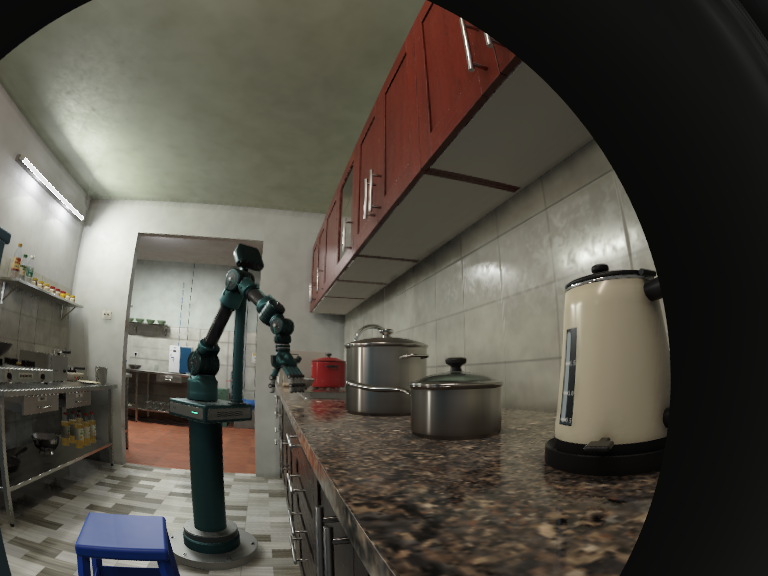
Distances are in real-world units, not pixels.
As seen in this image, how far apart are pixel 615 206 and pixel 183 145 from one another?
2.67 m

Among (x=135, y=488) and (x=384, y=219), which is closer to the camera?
(x=384, y=219)

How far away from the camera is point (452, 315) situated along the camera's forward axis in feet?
4.84

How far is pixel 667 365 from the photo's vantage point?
0.34m

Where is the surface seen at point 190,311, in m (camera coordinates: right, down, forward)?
(-3.334, 0.405, 6.028)

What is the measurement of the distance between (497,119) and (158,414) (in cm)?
672.5

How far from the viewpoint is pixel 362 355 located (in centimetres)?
100.9

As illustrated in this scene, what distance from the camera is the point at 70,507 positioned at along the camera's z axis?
1494 millimetres

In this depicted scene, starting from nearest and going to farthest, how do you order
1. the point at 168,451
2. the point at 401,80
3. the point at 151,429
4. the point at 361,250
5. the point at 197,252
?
1. the point at 401,80
2. the point at 361,250
3. the point at 168,451
4. the point at 151,429
5. the point at 197,252

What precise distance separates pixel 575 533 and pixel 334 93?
221.3 cm

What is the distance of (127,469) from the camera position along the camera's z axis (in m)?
2.52

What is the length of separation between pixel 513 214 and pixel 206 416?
1.43 metres

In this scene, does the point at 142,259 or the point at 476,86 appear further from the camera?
the point at 142,259

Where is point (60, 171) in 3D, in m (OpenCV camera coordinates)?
(-2.708, -0.975, 2.300)

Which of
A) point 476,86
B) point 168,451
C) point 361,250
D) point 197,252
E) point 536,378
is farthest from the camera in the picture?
point 197,252

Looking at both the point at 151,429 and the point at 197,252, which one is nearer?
the point at 151,429

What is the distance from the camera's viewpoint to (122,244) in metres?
3.00

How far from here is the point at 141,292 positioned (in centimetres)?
580.8

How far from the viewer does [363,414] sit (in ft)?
3.20

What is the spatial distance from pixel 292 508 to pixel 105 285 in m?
2.72

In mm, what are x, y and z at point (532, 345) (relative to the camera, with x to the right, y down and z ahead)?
(408, 158, 993)

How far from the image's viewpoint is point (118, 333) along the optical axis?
2.85 meters

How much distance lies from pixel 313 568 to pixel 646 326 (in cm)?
95.5
